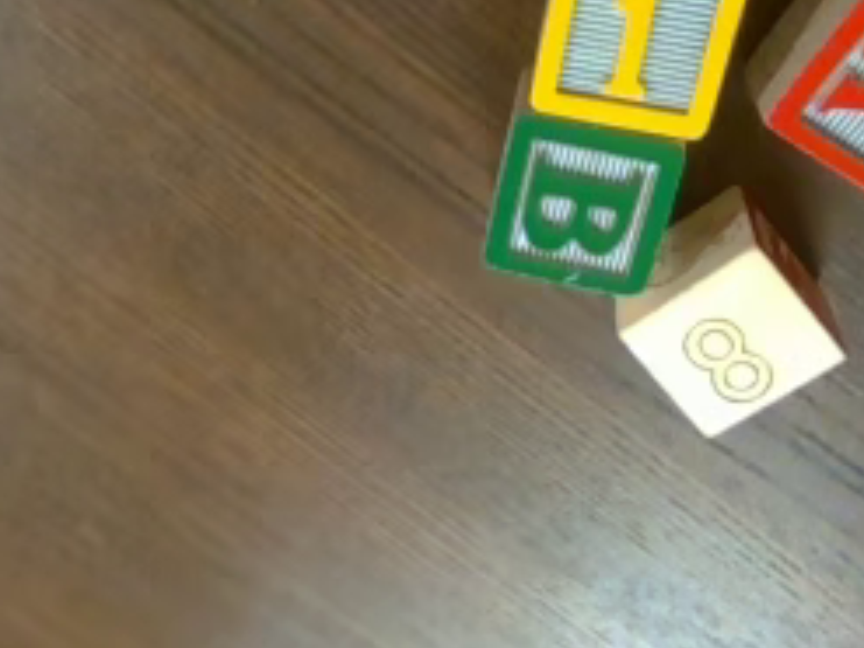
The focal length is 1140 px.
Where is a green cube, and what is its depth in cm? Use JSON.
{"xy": [589, 176], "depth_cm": 19.6}
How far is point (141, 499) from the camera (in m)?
0.289
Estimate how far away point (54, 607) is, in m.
0.314
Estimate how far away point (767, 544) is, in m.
0.263
